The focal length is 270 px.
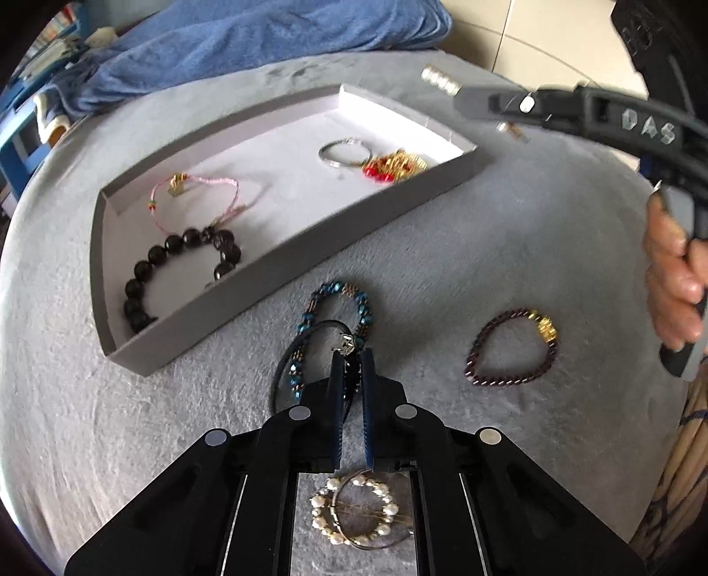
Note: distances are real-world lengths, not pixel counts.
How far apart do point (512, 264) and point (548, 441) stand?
0.124m

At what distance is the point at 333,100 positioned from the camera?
10.38 inches

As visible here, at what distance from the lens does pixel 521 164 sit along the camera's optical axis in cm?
25.4

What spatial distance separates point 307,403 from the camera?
8.5 centimetres

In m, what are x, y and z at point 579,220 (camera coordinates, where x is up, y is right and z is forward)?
(0.079, 0.246, 0.214)

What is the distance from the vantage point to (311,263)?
0.504 feet

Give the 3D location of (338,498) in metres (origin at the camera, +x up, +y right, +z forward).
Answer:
(-0.094, -0.007, 0.099)

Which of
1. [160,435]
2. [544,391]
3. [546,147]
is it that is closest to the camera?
[160,435]

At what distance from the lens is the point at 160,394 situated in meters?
0.115

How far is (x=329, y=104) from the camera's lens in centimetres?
26.5

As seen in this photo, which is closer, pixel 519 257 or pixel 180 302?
pixel 180 302

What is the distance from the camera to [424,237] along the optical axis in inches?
7.03

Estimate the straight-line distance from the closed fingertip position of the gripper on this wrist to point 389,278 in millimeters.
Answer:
56

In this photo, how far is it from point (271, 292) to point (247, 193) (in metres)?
0.098

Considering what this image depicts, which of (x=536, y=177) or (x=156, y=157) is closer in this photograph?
(x=156, y=157)

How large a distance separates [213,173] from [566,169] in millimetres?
446

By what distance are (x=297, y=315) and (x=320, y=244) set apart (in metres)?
0.040

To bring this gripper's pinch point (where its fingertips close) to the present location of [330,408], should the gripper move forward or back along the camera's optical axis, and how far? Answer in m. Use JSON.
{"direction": "back", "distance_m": 0.049}

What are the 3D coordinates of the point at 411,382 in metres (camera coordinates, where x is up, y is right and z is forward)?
(-0.045, 0.029, 0.130)

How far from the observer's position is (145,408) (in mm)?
109

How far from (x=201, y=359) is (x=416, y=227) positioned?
0.159 m

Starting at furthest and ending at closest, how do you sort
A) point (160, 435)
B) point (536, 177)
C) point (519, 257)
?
1. point (536, 177)
2. point (519, 257)
3. point (160, 435)

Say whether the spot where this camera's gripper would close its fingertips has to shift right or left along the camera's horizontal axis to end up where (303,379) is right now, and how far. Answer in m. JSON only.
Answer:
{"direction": "left", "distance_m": 0.025}

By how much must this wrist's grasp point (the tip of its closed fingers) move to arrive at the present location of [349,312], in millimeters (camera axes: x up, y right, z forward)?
(24, -3, 17)

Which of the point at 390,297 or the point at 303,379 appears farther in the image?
the point at 390,297

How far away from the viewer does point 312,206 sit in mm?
186

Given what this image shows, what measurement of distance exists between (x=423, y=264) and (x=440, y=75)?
0.384 feet
